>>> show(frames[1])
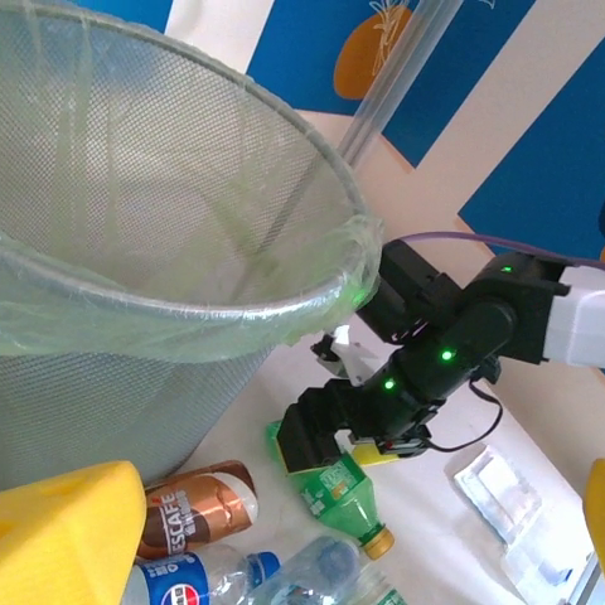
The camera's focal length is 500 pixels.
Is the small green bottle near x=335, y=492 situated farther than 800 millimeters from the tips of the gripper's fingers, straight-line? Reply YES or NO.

NO.

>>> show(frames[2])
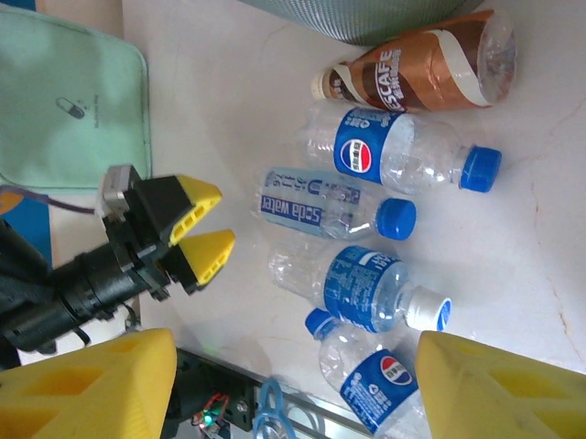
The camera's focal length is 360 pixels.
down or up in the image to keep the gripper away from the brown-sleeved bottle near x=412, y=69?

Down.

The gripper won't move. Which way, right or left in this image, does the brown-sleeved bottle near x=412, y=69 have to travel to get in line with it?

Left.

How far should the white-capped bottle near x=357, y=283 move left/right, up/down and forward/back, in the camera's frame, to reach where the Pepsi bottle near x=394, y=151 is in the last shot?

23 millimeters right, 97 millimeters up and 17 millimeters back.

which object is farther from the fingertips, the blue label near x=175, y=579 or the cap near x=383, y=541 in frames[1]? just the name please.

The cap.

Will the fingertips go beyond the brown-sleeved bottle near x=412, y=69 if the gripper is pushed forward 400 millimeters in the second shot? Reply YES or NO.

YES.

